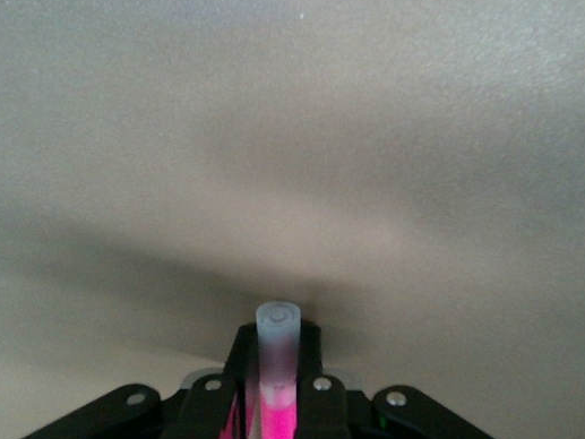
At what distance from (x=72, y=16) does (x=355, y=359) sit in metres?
0.143

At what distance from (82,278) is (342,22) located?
0.122 m

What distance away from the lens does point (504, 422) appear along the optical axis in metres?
0.168

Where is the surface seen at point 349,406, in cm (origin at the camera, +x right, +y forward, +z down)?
(1.5, 11.7, 4.9)

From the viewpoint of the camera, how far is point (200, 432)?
0.094m

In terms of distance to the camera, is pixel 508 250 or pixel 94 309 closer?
pixel 508 250

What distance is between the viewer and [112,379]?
174 millimetres

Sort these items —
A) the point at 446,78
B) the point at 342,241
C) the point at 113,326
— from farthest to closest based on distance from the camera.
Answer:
the point at 113,326, the point at 342,241, the point at 446,78

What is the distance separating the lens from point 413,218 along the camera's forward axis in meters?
0.138

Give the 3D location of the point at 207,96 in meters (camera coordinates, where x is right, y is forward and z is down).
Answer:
(-0.025, 0.129, -0.036)

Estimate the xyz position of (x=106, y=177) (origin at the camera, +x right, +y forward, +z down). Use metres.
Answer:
(-0.059, 0.141, -0.014)

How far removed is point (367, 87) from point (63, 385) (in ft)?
0.530

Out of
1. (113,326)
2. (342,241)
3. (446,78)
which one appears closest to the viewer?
(446,78)

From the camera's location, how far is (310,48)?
0.121 metres

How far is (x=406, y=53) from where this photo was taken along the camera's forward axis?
11.9cm

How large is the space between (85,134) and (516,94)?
0.129 m

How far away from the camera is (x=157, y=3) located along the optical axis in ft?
0.393

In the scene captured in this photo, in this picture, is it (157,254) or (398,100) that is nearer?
(398,100)

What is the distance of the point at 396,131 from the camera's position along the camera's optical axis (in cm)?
12.8

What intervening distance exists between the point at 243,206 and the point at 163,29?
0.186ft

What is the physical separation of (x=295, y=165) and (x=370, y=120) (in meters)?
0.026

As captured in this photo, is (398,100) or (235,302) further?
(235,302)

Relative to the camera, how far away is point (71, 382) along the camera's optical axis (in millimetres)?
177
